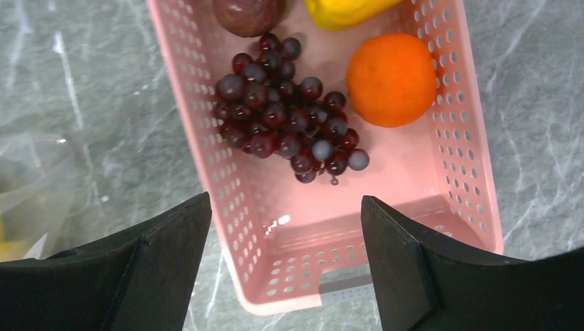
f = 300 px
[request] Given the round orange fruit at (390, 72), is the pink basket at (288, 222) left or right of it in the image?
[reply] left
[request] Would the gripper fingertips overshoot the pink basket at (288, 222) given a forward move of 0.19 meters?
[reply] Yes.
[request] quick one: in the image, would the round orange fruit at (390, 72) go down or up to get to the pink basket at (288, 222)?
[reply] down
